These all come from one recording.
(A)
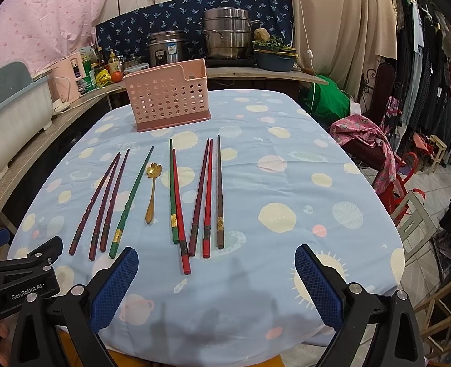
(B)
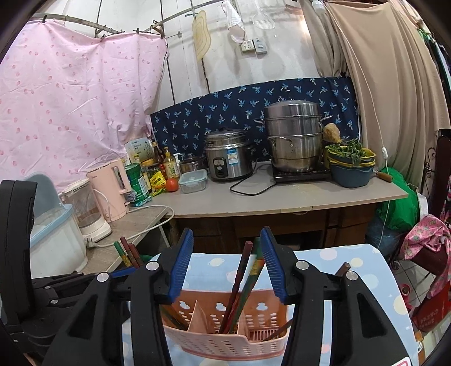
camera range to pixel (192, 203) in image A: 26 cm.
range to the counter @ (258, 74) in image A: 79 cm.
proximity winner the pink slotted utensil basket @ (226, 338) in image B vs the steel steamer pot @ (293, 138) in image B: The pink slotted utensil basket.
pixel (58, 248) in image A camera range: 12 cm.
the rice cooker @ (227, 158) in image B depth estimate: 86 cm.
